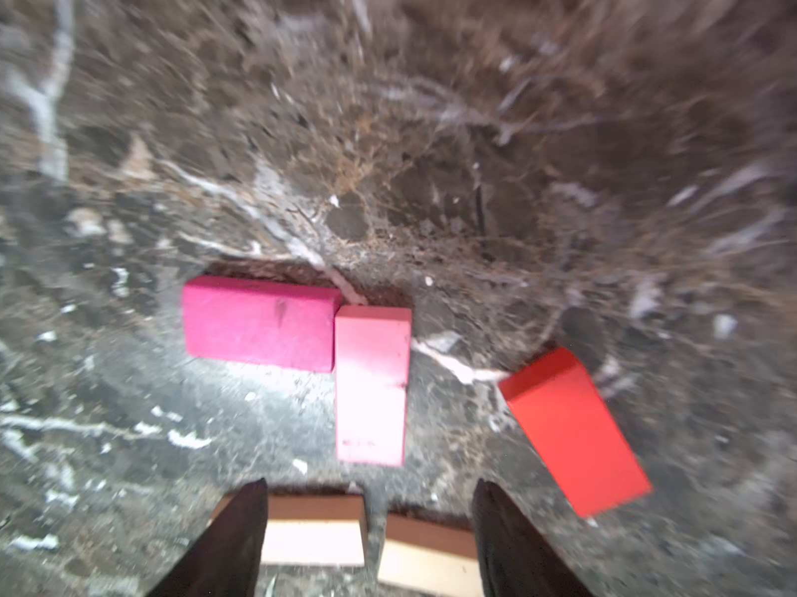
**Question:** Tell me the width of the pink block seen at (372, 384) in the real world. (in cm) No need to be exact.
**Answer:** Just about 3cm.

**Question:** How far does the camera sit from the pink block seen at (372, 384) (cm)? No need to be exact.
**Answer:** Its depth is about 13cm.

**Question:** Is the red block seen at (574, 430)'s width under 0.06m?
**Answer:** Yes

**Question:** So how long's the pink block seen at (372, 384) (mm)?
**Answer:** Best guess, 63mm.

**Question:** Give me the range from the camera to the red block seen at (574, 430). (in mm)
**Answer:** Somewhere near 128mm.

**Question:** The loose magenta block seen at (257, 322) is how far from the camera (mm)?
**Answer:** Roughly 129mm.

